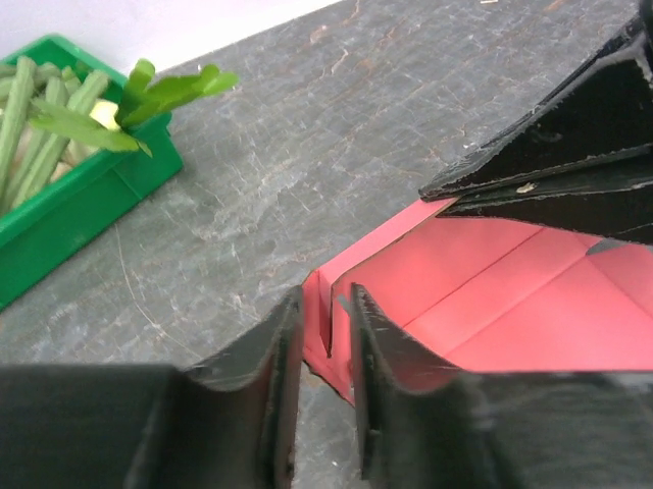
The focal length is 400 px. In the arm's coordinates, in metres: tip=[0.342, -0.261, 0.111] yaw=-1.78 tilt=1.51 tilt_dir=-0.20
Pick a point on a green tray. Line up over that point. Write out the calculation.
Green tray: at (44, 231)
Spot straight below the gripper: (326, 297)
Error right in the image: about -0.220 m
Error up in the image: about 0.107 m
Image right, in the arm's axes = (cos(yaw), sin(yaw)) = (cos(-1.78), sin(-1.78)) = (-0.208, -0.978)
Image up, in the arm's axes = (-sin(yaw), cos(yaw)) = (0.978, -0.208)
Move = error right * image right + error up * image up = -0.220 * (-0.208, -0.978) + 0.107 * (0.978, -0.208) = (0.150, 0.193) m
Goal = tip + move = (0.342, -0.261) + (0.150, 0.193) = (0.492, -0.068) m
Length of the move = sqrt(0.150^2 + 0.193^2) = 0.244 m
Lined up before the move (within 0.02 m)? 0.244 >= 0.02, so no
